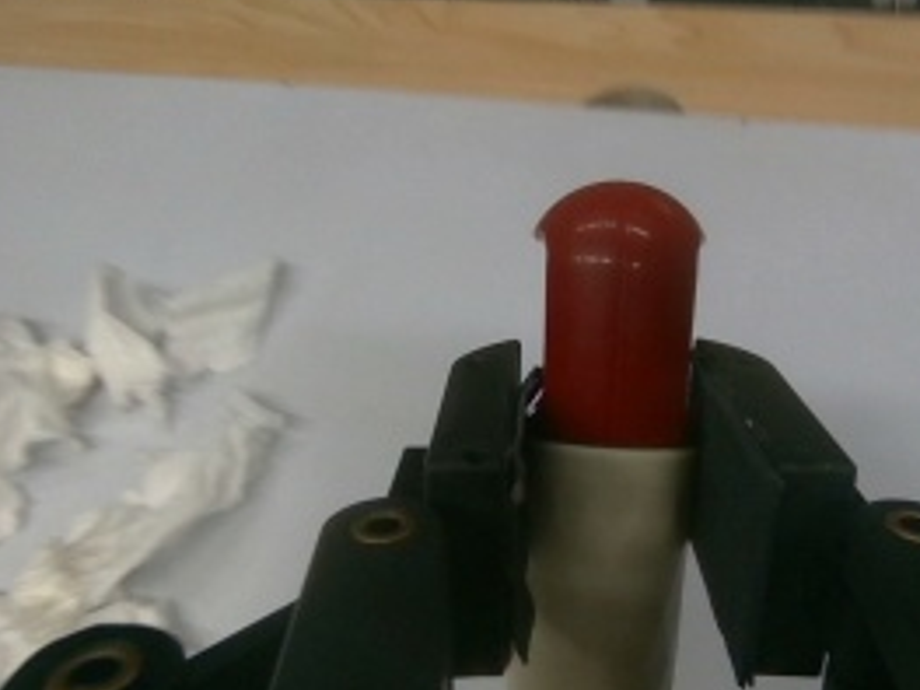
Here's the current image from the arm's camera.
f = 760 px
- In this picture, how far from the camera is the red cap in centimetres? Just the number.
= 8.4
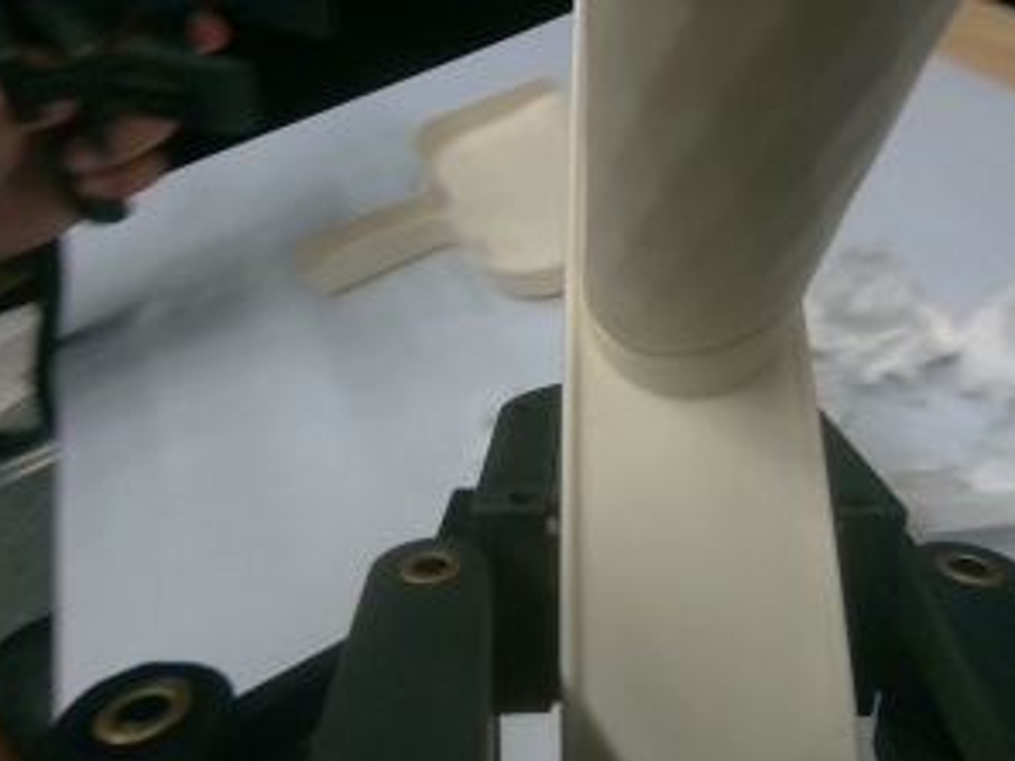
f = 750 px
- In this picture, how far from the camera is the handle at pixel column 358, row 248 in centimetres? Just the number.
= 36.7
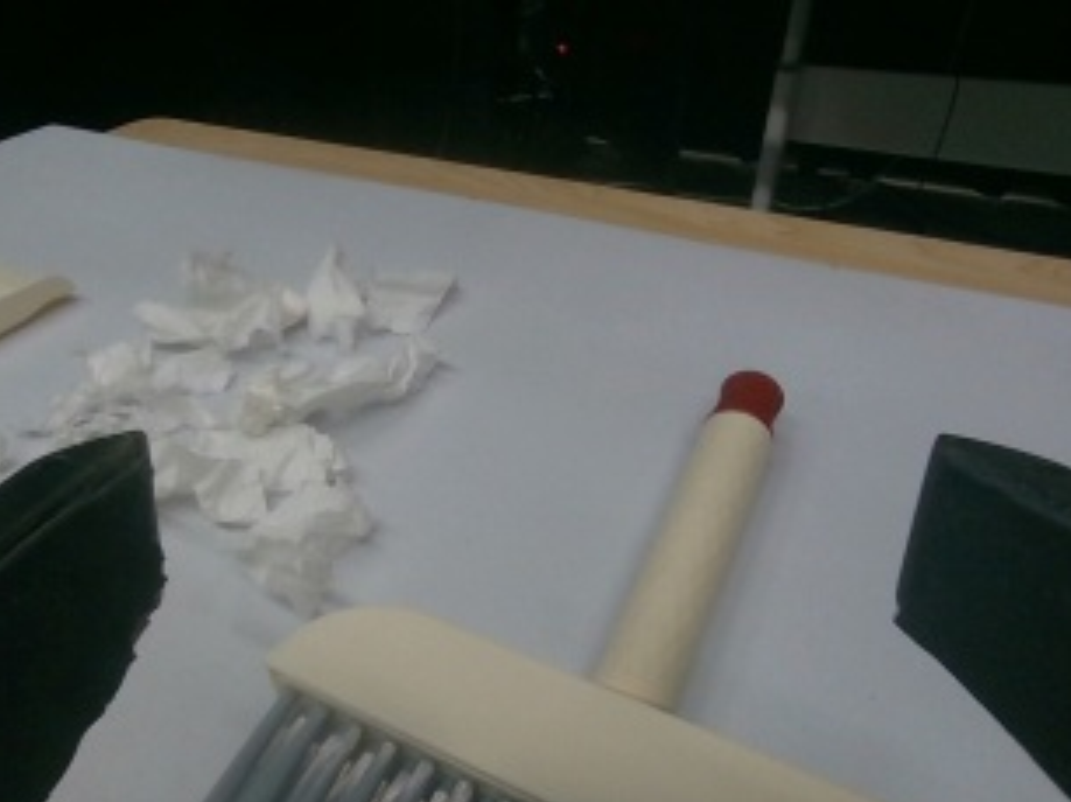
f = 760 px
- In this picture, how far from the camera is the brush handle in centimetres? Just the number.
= 20.5
